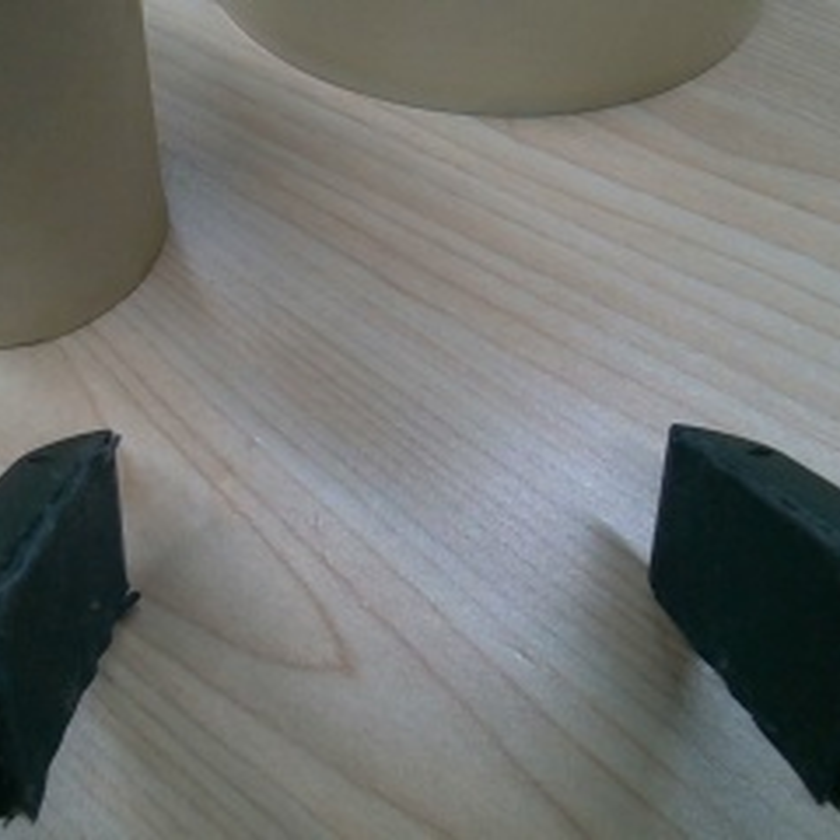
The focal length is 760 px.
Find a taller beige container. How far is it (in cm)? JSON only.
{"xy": [477, 57], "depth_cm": 13.9}
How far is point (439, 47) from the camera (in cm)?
13.9
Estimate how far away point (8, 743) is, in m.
0.06
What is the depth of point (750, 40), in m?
0.16
